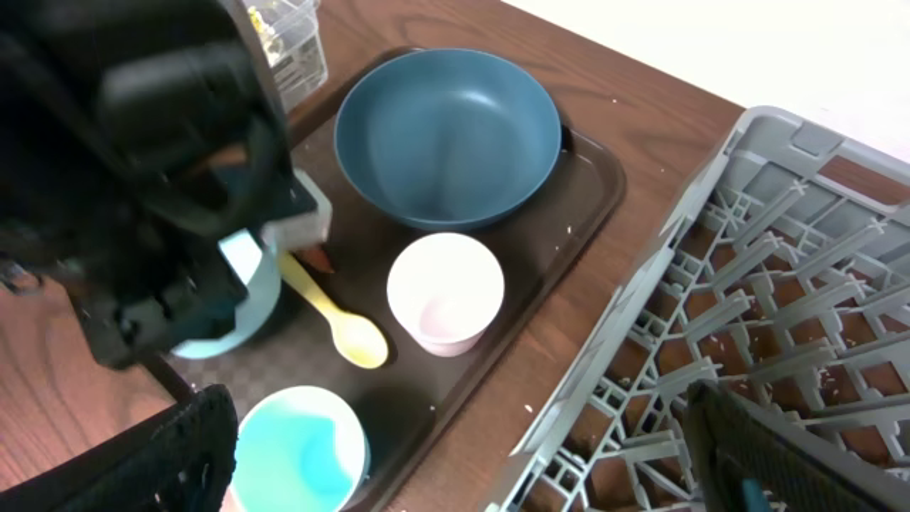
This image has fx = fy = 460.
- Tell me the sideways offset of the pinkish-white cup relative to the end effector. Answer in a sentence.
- Lining my fingers up with the pinkish-white cup takes a sideways move of 4mm to the left.
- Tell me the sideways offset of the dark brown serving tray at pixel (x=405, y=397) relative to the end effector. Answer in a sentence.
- Lining my fingers up with the dark brown serving tray takes a sideways move of 35mm to the left.
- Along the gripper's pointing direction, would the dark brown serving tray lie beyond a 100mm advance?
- Yep.
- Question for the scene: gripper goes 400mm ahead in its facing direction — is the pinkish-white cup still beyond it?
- Nope.
